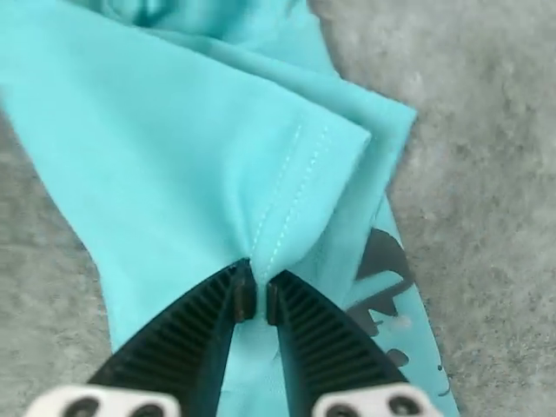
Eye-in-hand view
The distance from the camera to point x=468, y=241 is 16.9 centimetres.
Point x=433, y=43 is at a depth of 14.4 centimetres.
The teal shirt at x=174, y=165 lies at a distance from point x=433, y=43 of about 10.3 centimetres.
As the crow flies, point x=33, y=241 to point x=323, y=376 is 12.7 centimetres.
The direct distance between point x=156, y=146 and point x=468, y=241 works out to 13.2 centimetres.
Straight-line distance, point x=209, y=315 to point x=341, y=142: 6.6 centimetres.
